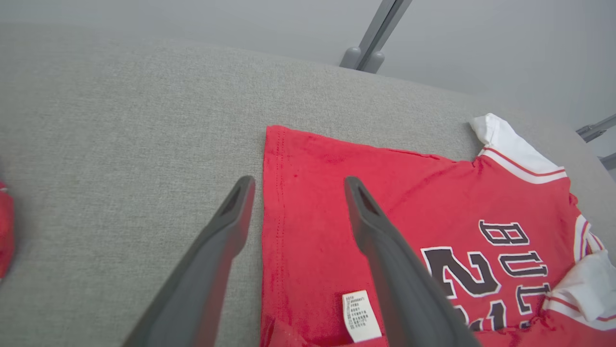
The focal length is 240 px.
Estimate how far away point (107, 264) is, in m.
0.155
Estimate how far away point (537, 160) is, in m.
0.318
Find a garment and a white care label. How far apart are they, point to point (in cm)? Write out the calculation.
Garment: at (486, 217), depth ≈ 25.4 cm
White care label: at (360, 319), depth ≈ 17.0 cm
Difference across the image ≈ 16.7 cm
Depth difference = 25.4 − 17.0 = 8.4 cm
Distance = √(difference across the image² + depth difference²) = √(16.7² + 8.4²) = 18.7 cm
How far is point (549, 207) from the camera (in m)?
0.287
